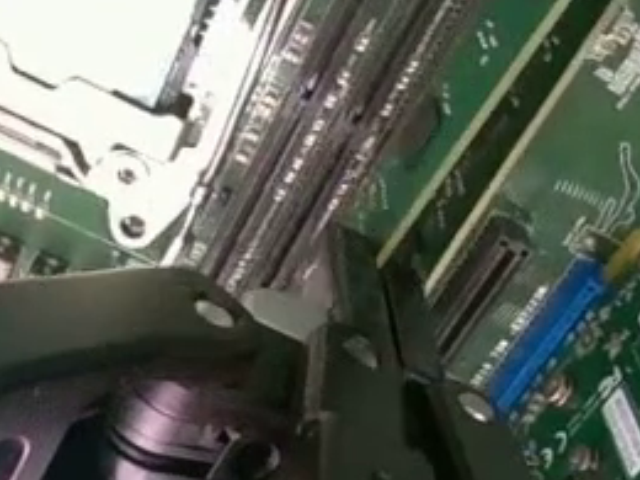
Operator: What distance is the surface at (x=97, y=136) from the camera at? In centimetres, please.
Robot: 18.9 cm.
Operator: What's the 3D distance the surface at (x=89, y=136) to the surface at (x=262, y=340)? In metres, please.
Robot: 0.084 m.
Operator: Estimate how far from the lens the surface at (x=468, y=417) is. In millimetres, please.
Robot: 123 mm.
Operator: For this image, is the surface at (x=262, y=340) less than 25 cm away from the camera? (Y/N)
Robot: Y.
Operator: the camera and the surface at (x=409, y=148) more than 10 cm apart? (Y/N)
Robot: Y.
